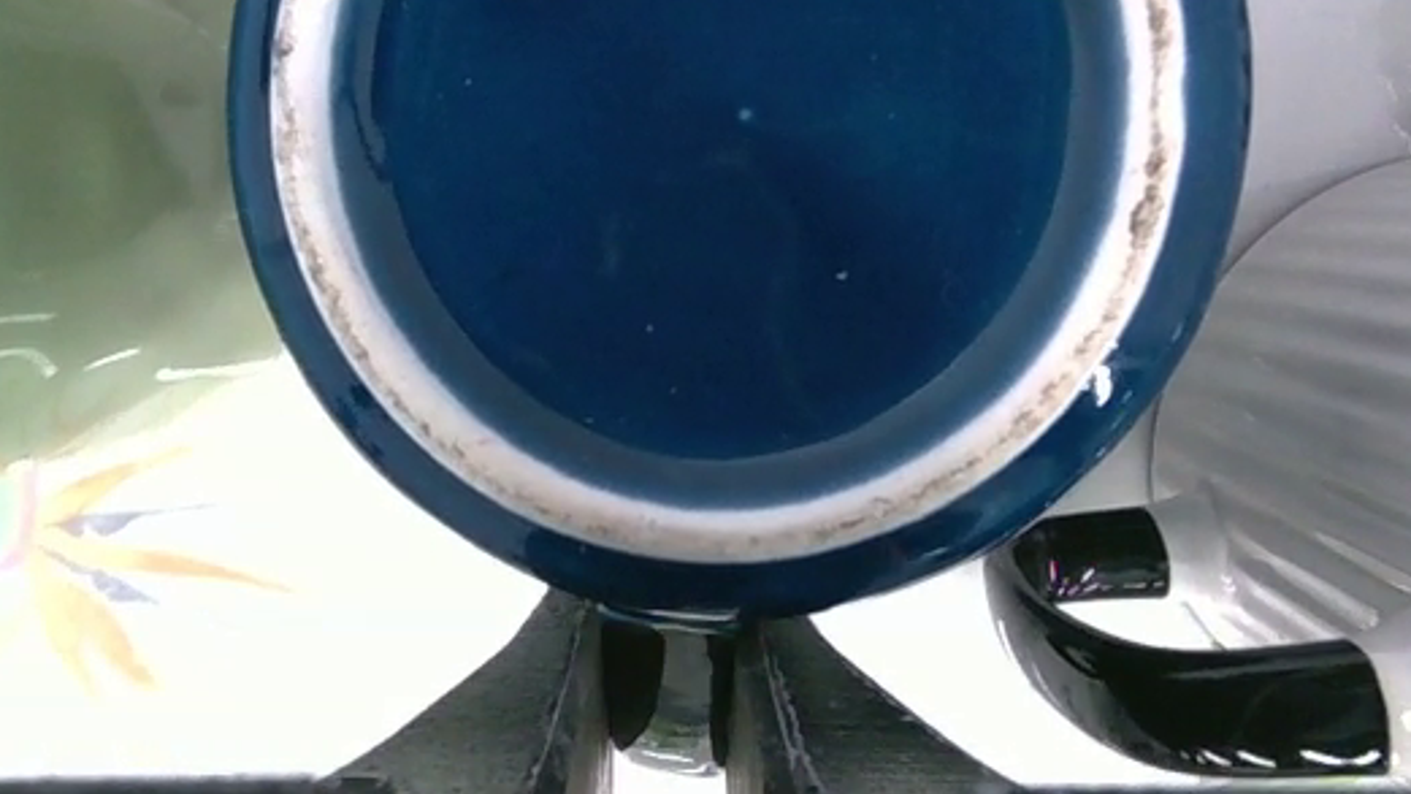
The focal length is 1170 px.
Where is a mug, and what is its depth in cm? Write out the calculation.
Position in the image: (743, 71)
Opposite edges: (242, 205), (1233, 205)
Span in the image = 1233 - 242 = 991 px
Actual span ~ 7.6 cm
Distance = focal length * actual span / span in the image = 1170 * 7.6 / 991 = 9.0 cm
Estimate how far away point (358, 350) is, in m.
0.092
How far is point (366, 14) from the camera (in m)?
0.090
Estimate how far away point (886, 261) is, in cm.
9.3
